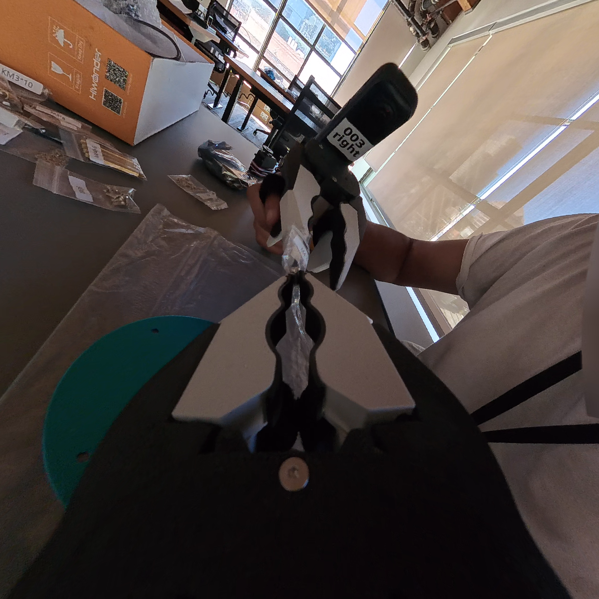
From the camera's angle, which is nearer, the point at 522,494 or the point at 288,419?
the point at 288,419

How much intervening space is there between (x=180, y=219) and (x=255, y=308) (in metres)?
0.20

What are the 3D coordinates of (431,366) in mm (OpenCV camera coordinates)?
(200, 102, 381)

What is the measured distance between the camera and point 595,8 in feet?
6.58

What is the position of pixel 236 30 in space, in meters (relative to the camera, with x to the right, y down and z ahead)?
(-0.872, -3.709, 3.468)

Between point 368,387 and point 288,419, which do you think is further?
point 288,419

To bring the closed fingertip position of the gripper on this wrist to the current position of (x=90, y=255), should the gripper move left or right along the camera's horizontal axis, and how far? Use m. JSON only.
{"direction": "left", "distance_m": 0.139}

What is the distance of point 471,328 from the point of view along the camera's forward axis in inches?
13.75

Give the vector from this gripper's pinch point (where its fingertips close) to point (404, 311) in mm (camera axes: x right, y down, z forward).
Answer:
(900, 118, 2007)

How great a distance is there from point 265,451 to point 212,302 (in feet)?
0.38

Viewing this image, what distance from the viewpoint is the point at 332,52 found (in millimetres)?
4800

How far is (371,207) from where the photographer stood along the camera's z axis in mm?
3961

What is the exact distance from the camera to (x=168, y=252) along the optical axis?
21.1cm

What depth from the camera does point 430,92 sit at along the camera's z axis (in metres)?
3.88

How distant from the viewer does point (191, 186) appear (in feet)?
0.99

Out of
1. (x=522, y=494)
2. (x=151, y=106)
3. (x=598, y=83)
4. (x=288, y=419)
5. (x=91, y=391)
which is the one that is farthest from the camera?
(x=598, y=83)

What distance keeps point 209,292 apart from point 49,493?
14.0 cm

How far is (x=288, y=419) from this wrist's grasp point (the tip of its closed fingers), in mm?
102

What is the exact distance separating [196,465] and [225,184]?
380 millimetres

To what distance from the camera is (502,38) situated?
2.89m

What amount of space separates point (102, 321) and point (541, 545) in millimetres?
389

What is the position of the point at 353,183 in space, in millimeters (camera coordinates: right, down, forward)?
(56, -121, 261)

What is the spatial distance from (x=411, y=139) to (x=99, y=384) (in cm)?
467.7

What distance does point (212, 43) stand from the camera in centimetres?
309.6

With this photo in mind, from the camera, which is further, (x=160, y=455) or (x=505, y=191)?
(x=505, y=191)

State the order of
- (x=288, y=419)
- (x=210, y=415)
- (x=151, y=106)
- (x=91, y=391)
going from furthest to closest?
(x=151, y=106) → (x=288, y=419) → (x=91, y=391) → (x=210, y=415)

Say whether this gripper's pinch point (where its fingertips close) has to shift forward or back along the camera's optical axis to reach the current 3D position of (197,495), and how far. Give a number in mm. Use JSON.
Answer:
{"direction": "back", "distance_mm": 106}
